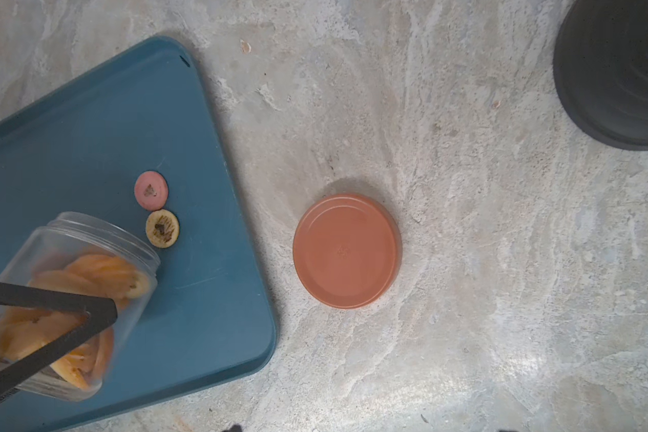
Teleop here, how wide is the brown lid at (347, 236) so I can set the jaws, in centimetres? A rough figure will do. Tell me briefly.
The brown lid at (347, 236) measures 8cm across.
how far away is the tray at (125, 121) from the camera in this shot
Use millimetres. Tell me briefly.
The depth of the tray at (125, 121) is 302mm.
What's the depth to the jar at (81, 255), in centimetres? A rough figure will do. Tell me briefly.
The distance from the camera to the jar at (81, 255) is 26cm.
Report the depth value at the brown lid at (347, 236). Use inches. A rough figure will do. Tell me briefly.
The estimated depth of the brown lid at (347, 236) from the camera is 10in.
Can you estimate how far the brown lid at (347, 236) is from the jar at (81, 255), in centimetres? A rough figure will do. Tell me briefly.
The 3D distance between the jar at (81, 255) and the brown lid at (347, 236) comes to 20cm.
